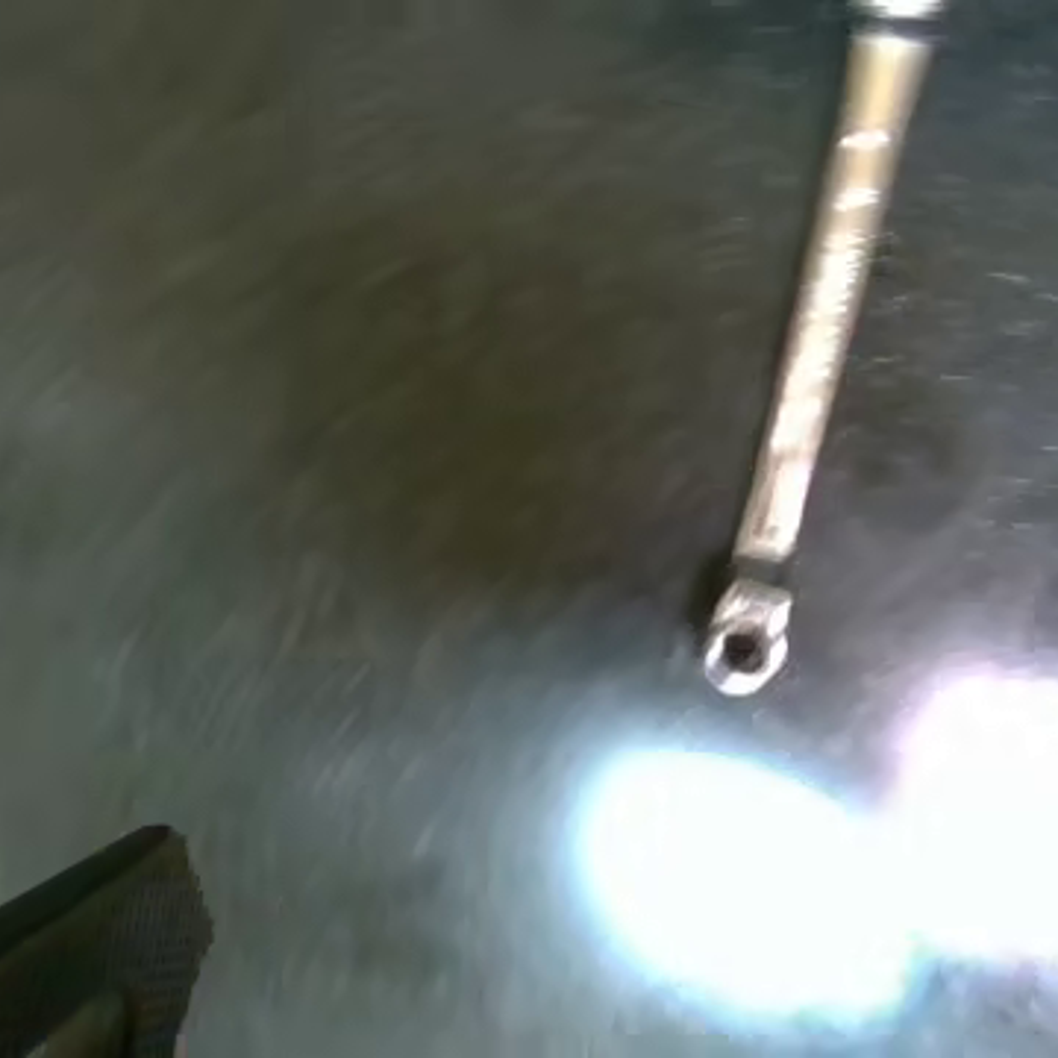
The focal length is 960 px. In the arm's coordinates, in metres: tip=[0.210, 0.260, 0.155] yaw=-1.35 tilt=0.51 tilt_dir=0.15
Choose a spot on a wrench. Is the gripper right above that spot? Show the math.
Wrench: at (747, 642)
Where the gripper would land: (654, 691)
Offset right in the picture: about 0.023 m
Offset up in the picture: about 0.013 m
Picture right, in the arm's axes = (cos(yaw), sin(yaw)) = (cos(-1.35), sin(-1.35)) = (0.219, -0.976)
Picture up, in the arm's axes = (-sin(yaw), cos(yaw)) = (0.976, 0.219)
Move = offset right * picture right + offset up * picture up = 0.023 * (0.219, -0.976) + 0.013 * (0.976, 0.219) = (0.018, -0.020) m
Target = tip + move = (0.210, 0.260) + (0.018, -0.020) = (0.228, 0.240) m
Distance to move = sqrt(0.018^2 + (-0.020)^2) = 0.027 m
Lined up (within 0.02 m)? 0.027 >= 0.02, so no
